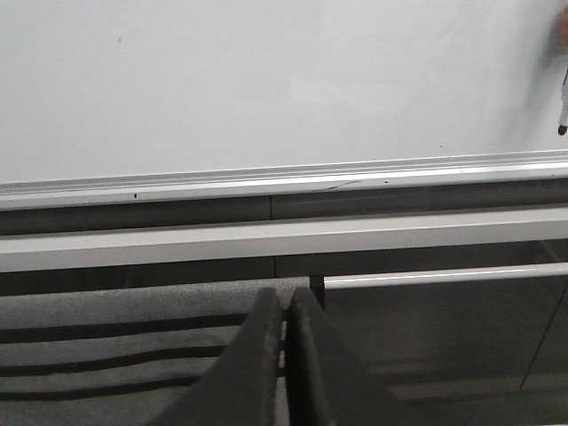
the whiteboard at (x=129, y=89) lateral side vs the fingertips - left
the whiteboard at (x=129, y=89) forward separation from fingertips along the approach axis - 16 centimeters
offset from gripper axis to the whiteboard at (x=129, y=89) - 9 centimeters left, then 4 centimeters up
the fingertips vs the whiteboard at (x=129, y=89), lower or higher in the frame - lower
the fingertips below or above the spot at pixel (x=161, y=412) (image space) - above
